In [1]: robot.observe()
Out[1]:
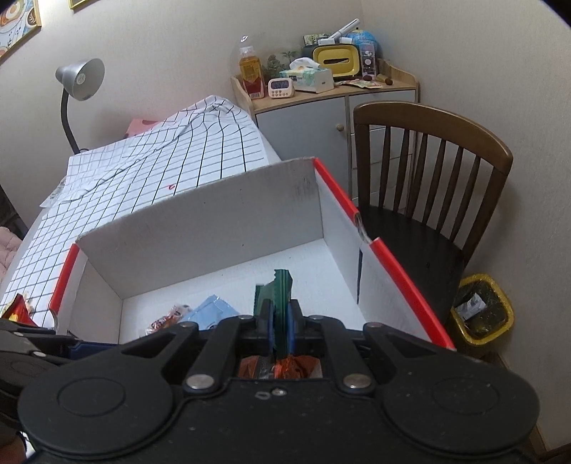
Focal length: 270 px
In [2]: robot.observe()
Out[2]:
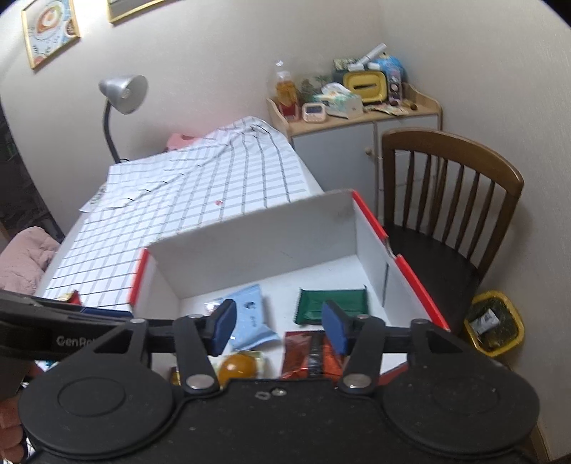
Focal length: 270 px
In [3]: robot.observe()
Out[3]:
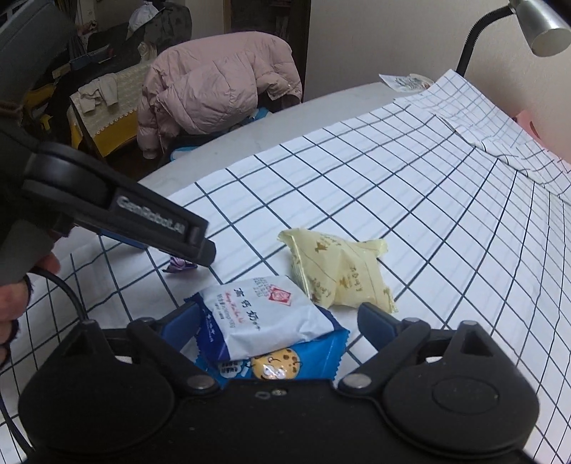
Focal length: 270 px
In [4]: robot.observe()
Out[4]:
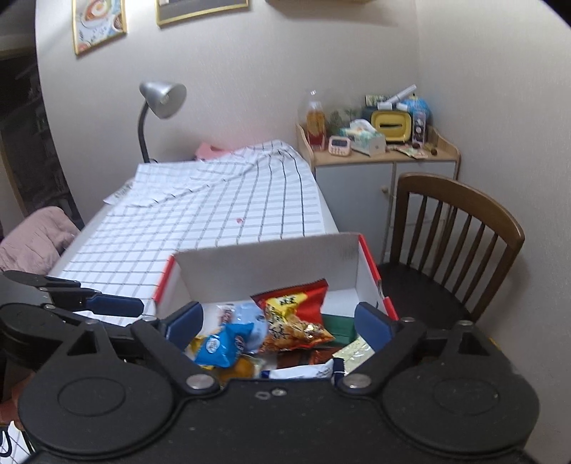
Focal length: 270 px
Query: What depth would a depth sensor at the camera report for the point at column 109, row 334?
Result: 7.4 centimeters
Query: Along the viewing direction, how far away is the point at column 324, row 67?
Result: 92.5 centimeters
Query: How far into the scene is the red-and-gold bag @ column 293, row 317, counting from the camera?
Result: 31.2 centimeters
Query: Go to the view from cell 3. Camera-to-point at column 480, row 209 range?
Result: 26.6 centimeters
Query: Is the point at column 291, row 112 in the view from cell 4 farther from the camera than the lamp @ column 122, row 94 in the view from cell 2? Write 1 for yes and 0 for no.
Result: 1
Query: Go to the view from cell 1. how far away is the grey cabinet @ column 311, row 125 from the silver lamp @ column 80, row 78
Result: 72.6 centimeters
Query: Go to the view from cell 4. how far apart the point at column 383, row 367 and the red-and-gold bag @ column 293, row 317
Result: 25.7 centimeters
